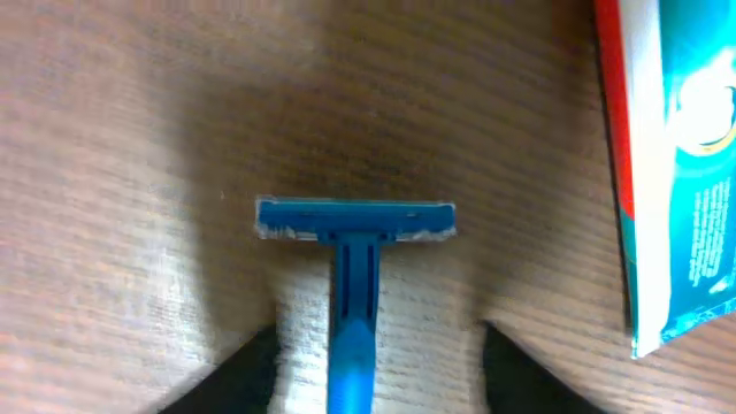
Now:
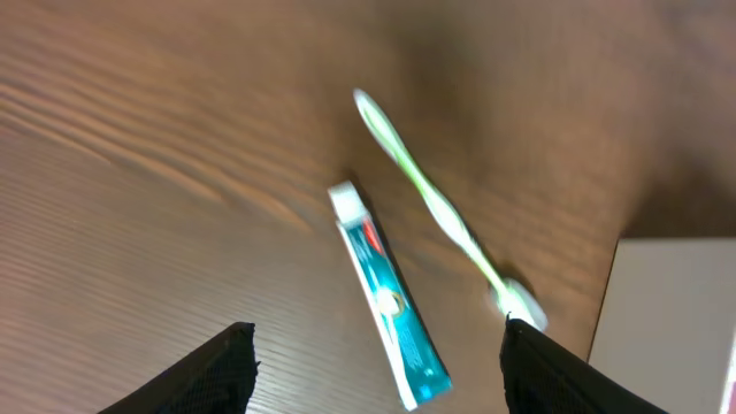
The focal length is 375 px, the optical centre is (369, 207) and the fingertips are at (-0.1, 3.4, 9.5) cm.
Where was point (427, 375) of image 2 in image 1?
[710, 294]
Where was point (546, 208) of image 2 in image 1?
out of view
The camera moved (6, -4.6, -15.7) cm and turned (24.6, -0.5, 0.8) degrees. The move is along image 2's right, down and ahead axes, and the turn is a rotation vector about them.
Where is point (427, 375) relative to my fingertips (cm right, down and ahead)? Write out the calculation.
Same point in image 1: (710, 294)
Lens distortion: small
Without the rotation = (710, 294) rotated by (-24.6, 0.5, -0.8) degrees = (798, 492)
Parallax in x = 798 - 427 = 371 px
Pixels from centre = 798 - 369 = 429 px
Depth = (focal length · move right - pixels from centre · move ahead) / parallax = (375 · 6 - 429 · (-15.7)) / 371 = (2250 - (-6735.3)) / 371 = 8985.3 / 371 = 24.2 cm
Right of the camera = (x - centre x) · depth / focal length = (427 - 369) · 24.2 / 375 = 3.7 cm
Down from the camera = (y - centre y) · depth / focal length = (375 - 207) · 24.2 / 375 = 10.8 cm
From the fingertips = (right, down, depth) - fingertips = (3.7, 10.8, 24.2) - (-0.1, 3.4, 9.5) = (3.8, 7.4, 14.7) cm
If I closed now, would that point be between the fingertips? no
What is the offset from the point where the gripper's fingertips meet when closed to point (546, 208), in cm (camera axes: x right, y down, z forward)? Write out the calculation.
Same point in image 1: out of view, so can't triangulate
Estimated depth ≈ 26.3 cm
Right of the camera = (x - centre x) · depth / focal length = (546 - 369) · 26.3 / 375 = 12.4 cm
Down from the camera = (y - centre y) · depth / focal length = (208 - 207) · 26.3 / 375 = 0.1 cm
From the fingertips = (right, down, depth) - fingertips = (12.4, 0.1, 26.3) - (-0.1, 3.4, 9.5) = (12.5, -3.3, 16.8) cm
If I closed now, would that point be between the fingertips? no
